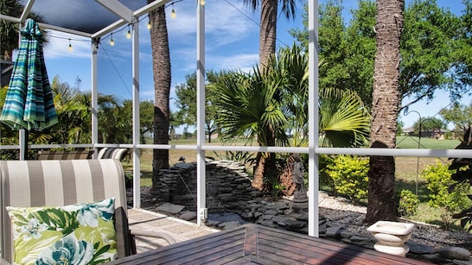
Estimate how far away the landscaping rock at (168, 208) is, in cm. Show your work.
Edge pixels: (157, 206), (181, 210)
Real size ≈ 34.1 cm
Size in the image = √((181 - 157)² + (210 - 206)²) = 24 px
Focal length ≈ 350 px
Distance from the camera = focal length × real size / size in the image = 350 × 34.1 / 24 = 497.3 cm
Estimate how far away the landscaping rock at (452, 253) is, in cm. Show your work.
Edge pixels: (438, 252), (471, 254)
Real size ≈ 22.3 cm
Size in the image = √((471 - 438)² + (254 - 252)²) = 33 px
Distance from the camera = focal length × real size / size in the image = 350 × 22.3 / 33 = 236.5 cm
